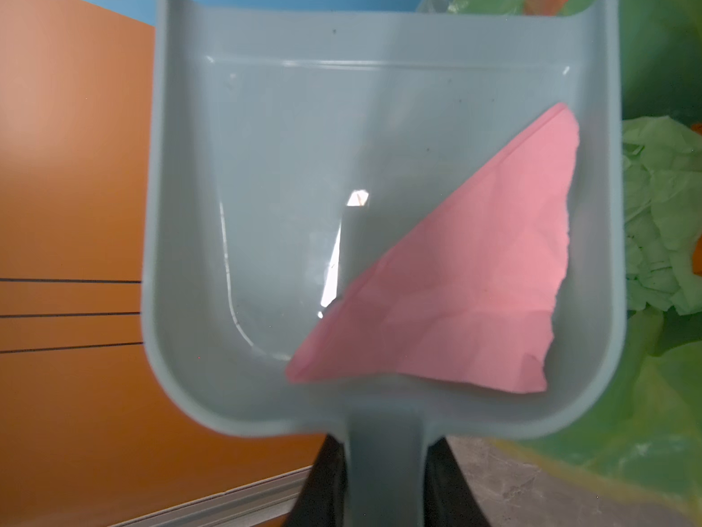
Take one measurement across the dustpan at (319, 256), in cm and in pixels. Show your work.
Actual span ≈ 12.1 cm
Edges: (144, 255), (622, 258)
Span in pixels = √((622 − 144)² + (258 − 255)²) = 478 px
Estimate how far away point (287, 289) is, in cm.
9.7
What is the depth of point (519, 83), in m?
0.095
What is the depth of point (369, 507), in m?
0.070
